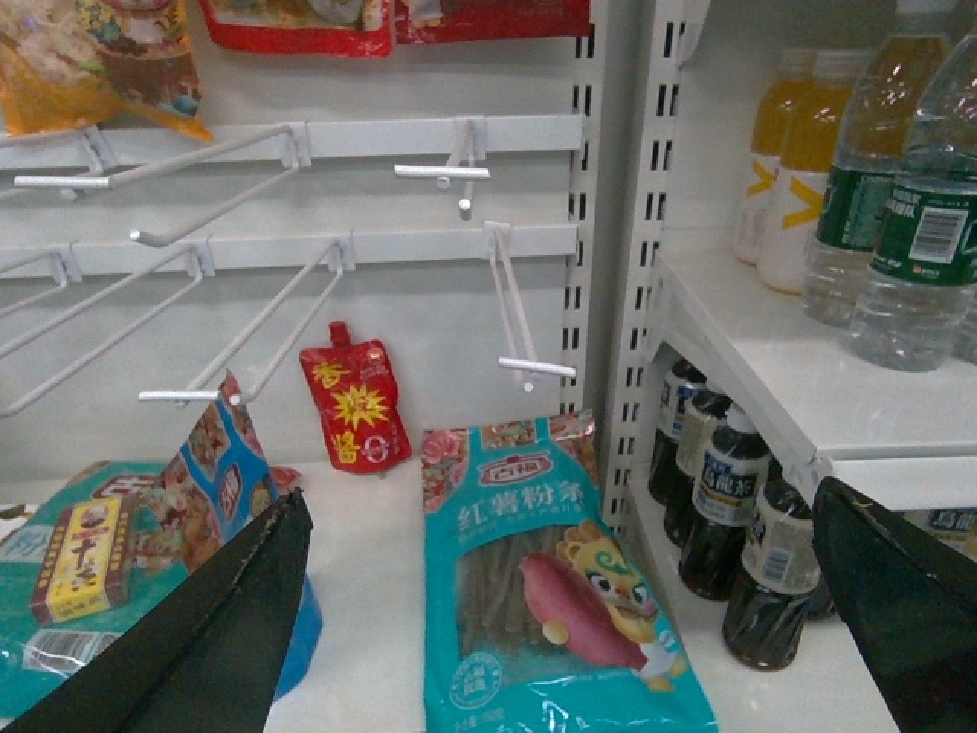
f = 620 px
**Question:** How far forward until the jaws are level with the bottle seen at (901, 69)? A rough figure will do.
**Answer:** about 35 centimeters

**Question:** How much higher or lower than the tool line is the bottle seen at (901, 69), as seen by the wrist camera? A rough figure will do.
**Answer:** up by 5 centimeters

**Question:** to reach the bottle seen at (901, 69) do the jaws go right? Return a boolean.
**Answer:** true

